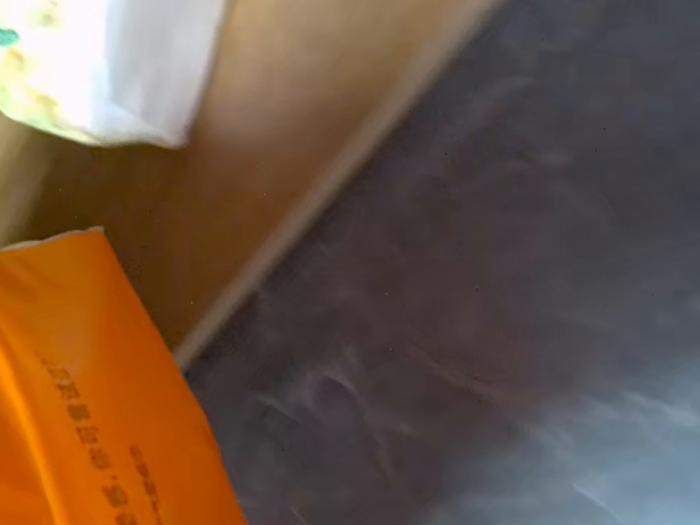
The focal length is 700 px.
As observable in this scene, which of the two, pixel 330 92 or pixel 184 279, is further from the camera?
pixel 184 279

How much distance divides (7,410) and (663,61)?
129 mm

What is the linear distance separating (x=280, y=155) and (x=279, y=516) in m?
0.094

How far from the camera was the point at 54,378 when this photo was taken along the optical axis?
0.105 m

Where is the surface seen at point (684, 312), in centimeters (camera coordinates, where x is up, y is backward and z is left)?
(-1.0, -15.3, -5.7)

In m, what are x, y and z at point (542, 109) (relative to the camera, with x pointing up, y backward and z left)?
(0.027, -0.161, -0.034)

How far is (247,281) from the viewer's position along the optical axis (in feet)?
0.587

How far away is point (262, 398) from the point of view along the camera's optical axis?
0.645ft

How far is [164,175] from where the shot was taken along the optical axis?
18.1 cm

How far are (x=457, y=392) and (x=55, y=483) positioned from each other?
0.336 feet

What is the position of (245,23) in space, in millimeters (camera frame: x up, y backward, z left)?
(51, -167, 25)

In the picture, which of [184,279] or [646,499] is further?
[184,279]

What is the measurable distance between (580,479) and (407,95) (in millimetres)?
82

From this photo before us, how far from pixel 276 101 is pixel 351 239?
0.037 m

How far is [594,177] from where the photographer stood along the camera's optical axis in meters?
0.158

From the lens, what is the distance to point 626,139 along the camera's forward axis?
6.10 inches

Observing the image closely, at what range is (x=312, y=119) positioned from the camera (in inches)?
6.39

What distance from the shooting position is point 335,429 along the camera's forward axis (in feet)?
0.612

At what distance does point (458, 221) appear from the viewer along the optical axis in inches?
6.68

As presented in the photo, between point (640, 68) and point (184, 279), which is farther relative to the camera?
point (184, 279)

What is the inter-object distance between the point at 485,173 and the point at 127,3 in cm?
8.2
